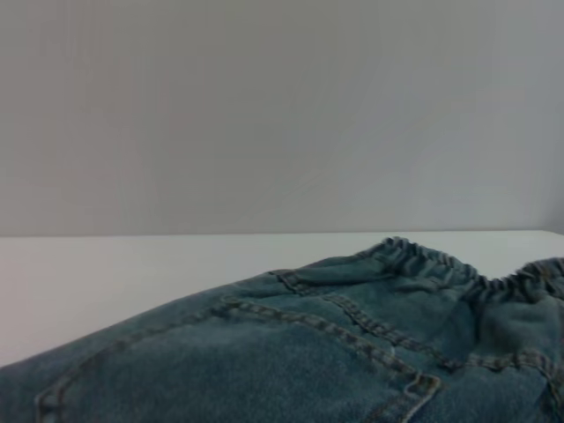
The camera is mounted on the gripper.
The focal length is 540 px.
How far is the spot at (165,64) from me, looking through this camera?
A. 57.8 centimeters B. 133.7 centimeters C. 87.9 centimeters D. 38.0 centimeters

D

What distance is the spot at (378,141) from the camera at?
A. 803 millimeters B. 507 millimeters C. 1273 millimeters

B

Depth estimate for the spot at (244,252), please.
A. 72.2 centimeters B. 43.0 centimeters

B

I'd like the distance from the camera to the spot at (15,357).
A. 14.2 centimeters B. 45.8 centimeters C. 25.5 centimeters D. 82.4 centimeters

C

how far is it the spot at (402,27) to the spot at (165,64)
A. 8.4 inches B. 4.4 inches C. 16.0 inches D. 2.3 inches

A

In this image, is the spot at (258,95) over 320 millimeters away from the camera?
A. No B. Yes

B

